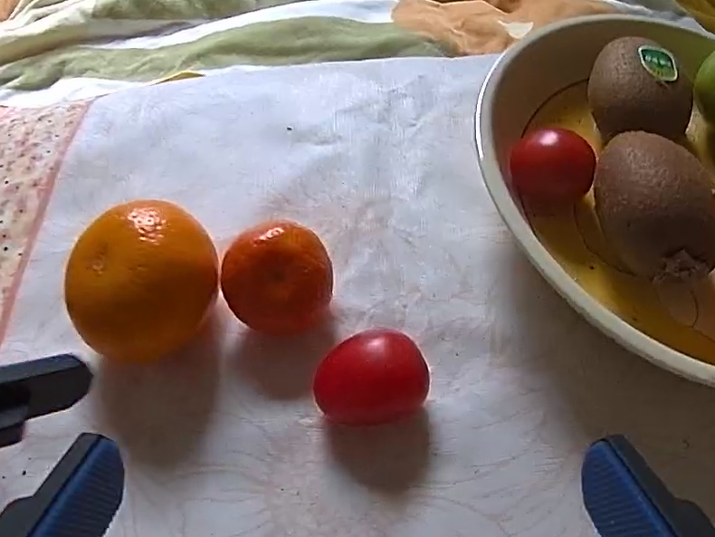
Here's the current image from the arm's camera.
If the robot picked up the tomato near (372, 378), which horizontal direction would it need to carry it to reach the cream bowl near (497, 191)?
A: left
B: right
B: right
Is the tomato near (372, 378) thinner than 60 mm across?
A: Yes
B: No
A: Yes
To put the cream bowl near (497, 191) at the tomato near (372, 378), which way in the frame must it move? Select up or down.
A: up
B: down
B: down
